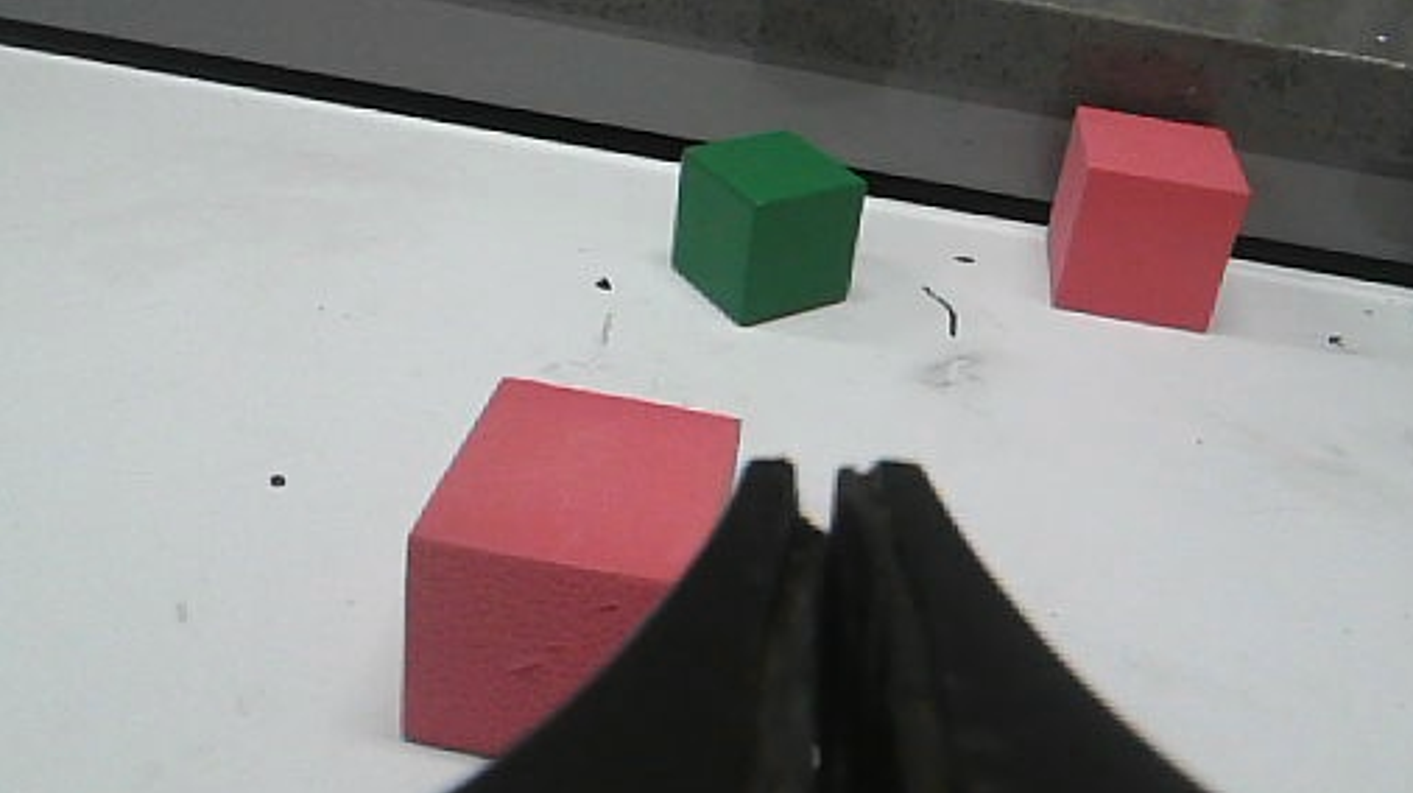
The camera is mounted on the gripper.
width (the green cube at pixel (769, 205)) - 7cm.
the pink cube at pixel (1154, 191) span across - 7cm.
